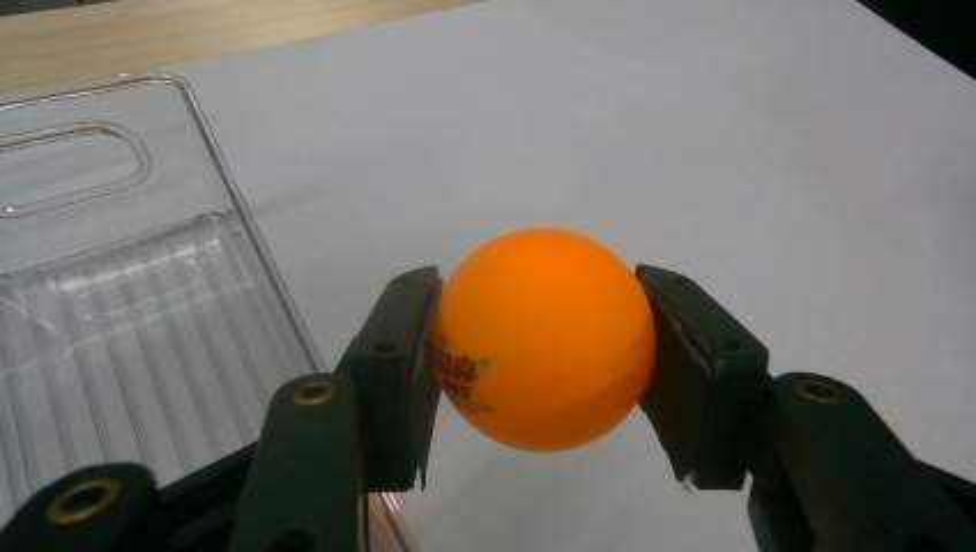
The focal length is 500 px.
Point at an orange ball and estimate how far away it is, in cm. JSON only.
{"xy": [544, 327], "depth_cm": 6.2}
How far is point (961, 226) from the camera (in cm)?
32.3
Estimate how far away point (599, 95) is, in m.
0.322
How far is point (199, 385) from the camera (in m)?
0.185
